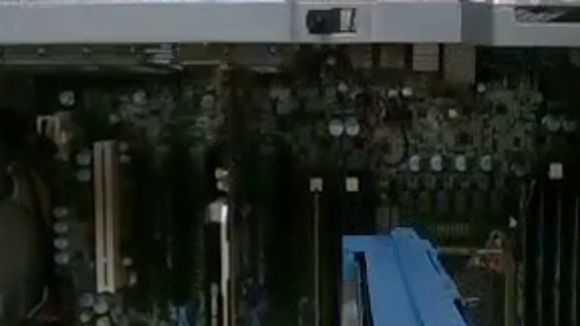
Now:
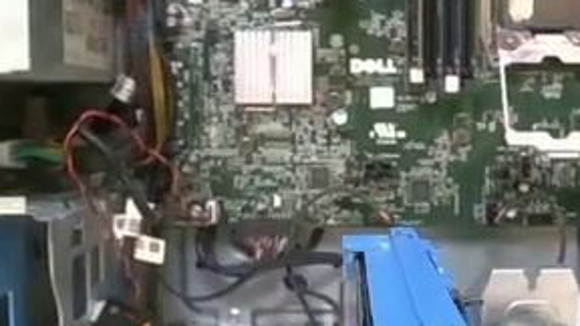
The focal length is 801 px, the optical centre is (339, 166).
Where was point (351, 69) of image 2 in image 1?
out of view
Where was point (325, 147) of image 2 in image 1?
out of view
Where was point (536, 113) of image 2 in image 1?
out of view
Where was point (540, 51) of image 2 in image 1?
out of view
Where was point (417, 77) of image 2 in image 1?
out of view
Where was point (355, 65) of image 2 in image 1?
out of view
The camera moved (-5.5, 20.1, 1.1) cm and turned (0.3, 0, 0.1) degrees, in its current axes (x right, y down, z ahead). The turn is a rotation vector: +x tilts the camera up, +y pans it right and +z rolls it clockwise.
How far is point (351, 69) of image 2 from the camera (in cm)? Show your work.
Match in image 1: out of view, so can't triangulate
Estimated depth ≈ 45.9 cm
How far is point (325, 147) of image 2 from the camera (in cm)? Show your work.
Match in image 1: out of view, so can't triangulate
Estimated depth ≈ 46.3 cm
